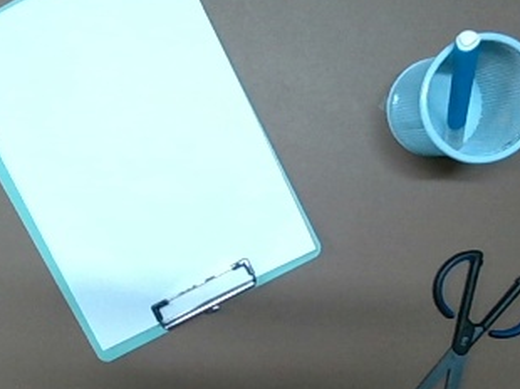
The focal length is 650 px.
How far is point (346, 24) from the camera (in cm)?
54.0
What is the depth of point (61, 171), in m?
0.559
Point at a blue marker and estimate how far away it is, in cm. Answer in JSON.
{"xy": [465, 49], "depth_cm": 42.7}
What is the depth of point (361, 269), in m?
0.571
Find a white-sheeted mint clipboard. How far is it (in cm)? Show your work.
Location: (96, 88)
Edge pixels: (15, 207), (240, 86)
Size in the image = sqrt((240 - 15)^2 + (207 - 86)^2) = 255 px
Physical size: about 21.9 cm
Depth = focal length * physical size / size in the image = 650 * 21.9 / 255 = 55.8 cm
